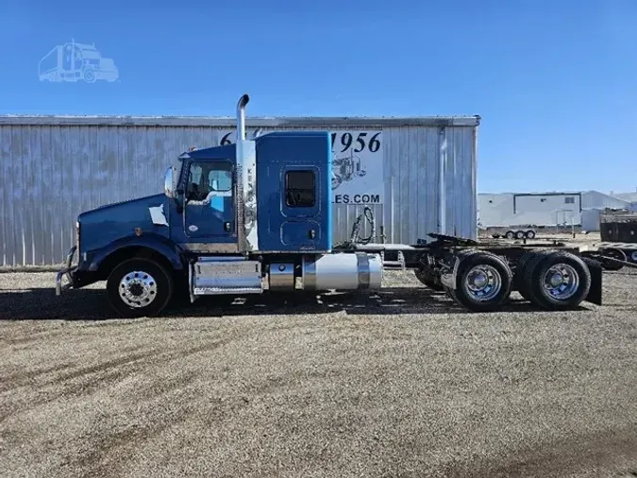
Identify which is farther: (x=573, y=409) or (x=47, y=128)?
(x=47, y=128)

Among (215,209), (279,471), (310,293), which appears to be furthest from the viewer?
(310,293)

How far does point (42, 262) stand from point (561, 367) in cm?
1366

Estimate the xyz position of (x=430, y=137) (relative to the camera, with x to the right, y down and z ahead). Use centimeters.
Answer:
(316, -285, 1509)

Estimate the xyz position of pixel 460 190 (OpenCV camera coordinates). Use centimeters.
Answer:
(397, -136, 1505)

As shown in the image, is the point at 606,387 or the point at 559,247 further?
the point at 559,247

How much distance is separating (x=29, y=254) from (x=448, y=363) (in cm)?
1297

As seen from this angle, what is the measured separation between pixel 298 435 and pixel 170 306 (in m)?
6.11

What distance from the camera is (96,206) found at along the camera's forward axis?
14859 millimetres

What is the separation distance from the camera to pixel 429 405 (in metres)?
4.48

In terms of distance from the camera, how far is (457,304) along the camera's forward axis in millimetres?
9531

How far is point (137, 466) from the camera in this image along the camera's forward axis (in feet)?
11.4

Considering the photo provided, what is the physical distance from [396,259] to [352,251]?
0.87 meters

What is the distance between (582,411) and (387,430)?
5.46ft

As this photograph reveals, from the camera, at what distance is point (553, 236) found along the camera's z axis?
36.8 m

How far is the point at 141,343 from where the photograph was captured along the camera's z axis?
682 cm

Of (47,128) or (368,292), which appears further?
(47,128)

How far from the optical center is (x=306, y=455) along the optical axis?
360 cm

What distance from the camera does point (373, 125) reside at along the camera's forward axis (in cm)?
1496

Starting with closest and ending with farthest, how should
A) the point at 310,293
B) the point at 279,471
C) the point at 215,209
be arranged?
the point at 279,471, the point at 215,209, the point at 310,293

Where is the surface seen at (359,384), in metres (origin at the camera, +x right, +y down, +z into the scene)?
(0.38, 1.37, 5.06)

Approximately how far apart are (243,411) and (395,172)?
11.5 metres

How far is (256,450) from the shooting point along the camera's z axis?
12.1ft
